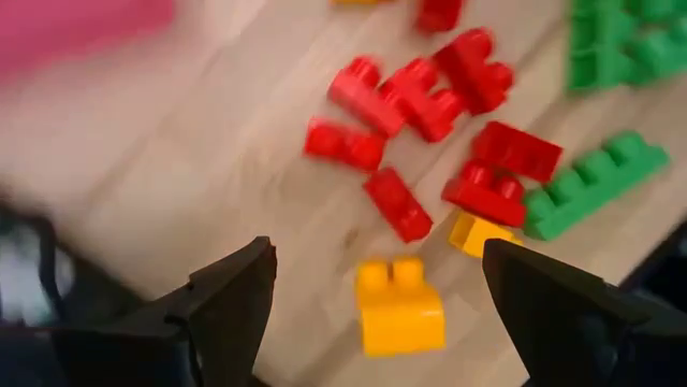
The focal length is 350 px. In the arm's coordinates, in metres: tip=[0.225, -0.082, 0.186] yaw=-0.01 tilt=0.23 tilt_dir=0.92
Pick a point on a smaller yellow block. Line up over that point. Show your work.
Smaller yellow block: at (472, 230)
Where the gripper would land: (327, 181)
Gap right in the picture ≈ 0.117 m
Gap up in the picture ≈ -0.039 m
Picture right, in the arm's axes = (cos(yaw), sin(yaw)) = (cos(-0.01), sin(-0.01)) = (1.000, -0.010)
Picture up, in the arm's axes = (-sin(yaw), cos(yaw)) = (0.010, 1.000)
Move = gap right × picture right + gap up × picture up = 0.117 × (1.000, -0.010) + (-0.039) × (0.010, 1.000) = (0.117, -0.040) m
Target = tip + move = (0.225, -0.082) + (0.117, -0.040) = (0.342, -0.122) m
Distance to move = √(0.117² + (-0.040)²) = 0.124 m
Already lined up (within 0.02 m)? 0.124 ≥ 0.02, so no
